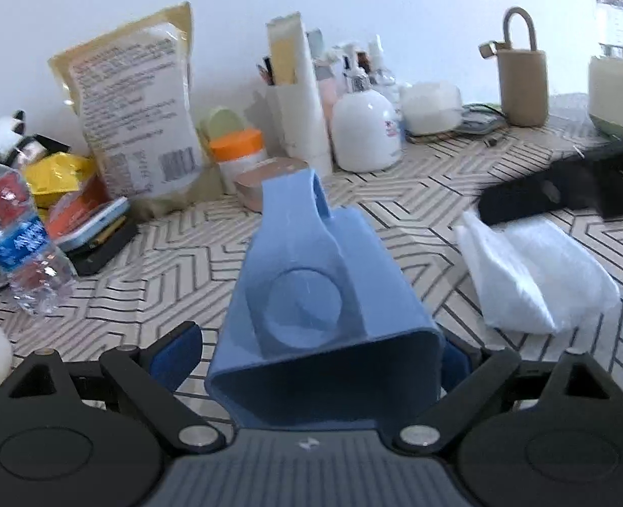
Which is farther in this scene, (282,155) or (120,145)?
(282,155)

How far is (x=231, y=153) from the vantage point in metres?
0.38

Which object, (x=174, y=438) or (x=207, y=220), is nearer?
(x=174, y=438)

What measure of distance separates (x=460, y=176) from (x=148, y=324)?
296mm

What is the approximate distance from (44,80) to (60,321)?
36.3 centimetres

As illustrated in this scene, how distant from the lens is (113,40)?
1.016 feet

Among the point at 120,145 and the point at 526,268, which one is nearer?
the point at 526,268

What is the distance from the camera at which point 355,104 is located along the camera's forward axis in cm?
35.9

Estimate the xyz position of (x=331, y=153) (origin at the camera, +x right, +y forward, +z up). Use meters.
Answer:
(0.021, 0.391, 0.105)

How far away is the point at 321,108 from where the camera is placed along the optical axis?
360 millimetres

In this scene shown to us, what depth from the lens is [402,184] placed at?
0.34 metres

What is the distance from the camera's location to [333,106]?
377 millimetres

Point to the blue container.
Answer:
(327, 301)

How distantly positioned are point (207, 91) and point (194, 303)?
1.072ft

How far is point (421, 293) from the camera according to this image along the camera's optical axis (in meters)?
0.21

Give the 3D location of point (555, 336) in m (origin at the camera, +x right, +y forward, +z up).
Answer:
(0.122, 0.157, -0.042)

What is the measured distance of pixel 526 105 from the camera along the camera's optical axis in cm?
41.2

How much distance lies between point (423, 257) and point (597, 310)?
11.6 centimetres
